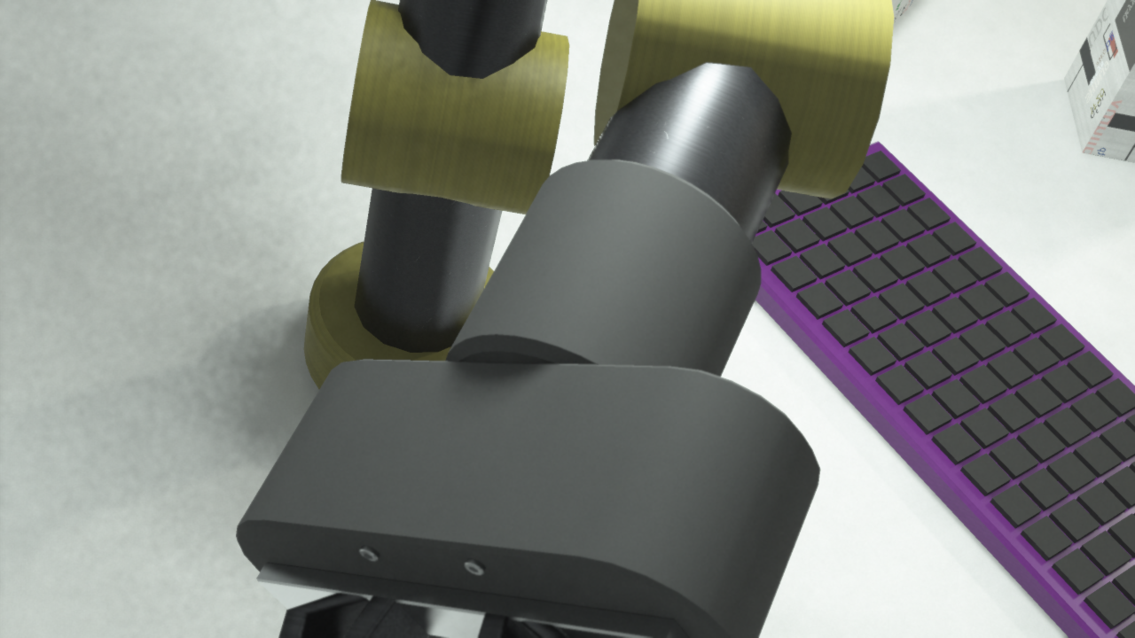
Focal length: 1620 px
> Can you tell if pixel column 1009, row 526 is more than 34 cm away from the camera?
Yes.
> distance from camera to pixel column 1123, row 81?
87.4 cm.
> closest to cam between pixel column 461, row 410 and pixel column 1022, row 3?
Pixel column 461, row 410.
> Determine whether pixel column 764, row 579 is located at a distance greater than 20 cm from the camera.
Yes.
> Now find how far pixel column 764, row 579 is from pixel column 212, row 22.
57.0 cm.
